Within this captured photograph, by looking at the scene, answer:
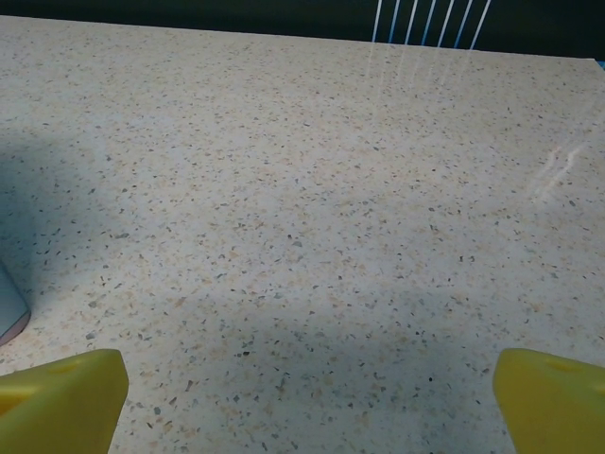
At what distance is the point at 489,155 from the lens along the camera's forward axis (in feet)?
0.905

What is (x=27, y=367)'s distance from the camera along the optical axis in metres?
0.163

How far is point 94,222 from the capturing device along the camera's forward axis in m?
0.218

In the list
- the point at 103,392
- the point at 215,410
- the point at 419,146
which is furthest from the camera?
the point at 419,146

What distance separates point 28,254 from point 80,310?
0.172 feet

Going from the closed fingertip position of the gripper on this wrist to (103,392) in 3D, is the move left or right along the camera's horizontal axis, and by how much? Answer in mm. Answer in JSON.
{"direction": "left", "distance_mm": 48}

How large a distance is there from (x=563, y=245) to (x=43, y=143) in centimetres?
35.4

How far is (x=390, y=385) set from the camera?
0.165 meters

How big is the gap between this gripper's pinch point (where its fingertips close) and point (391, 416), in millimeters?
86

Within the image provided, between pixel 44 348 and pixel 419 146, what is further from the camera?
pixel 419 146

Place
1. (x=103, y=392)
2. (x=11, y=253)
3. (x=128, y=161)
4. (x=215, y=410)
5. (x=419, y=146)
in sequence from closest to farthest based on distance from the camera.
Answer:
(x=103, y=392)
(x=215, y=410)
(x=11, y=253)
(x=128, y=161)
(x=419, y=146)

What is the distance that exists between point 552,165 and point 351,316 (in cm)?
20.3

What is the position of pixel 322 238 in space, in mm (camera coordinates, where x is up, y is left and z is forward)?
(-5, -11, 218)

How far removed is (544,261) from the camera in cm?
21.4

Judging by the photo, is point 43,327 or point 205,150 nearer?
point 43,327

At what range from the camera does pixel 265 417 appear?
0.507 feet

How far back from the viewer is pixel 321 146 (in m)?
0.274

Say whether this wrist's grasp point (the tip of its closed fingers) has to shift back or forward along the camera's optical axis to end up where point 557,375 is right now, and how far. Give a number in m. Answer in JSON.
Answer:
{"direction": "back", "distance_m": 0.019}

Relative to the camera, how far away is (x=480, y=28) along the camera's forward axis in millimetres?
397

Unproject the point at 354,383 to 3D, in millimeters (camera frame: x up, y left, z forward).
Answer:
(-68, -22, 165)

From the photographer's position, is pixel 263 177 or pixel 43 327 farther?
pixel 263 177

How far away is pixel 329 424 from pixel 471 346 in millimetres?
79

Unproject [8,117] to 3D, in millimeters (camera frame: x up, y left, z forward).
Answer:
(87, 227, 281)

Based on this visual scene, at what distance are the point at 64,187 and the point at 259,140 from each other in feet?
0.436

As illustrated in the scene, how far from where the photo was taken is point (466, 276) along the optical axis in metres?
0.205

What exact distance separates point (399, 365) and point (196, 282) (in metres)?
0.110

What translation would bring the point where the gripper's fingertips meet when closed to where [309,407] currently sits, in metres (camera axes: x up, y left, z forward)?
(-0.041, -0.001, 0.065)
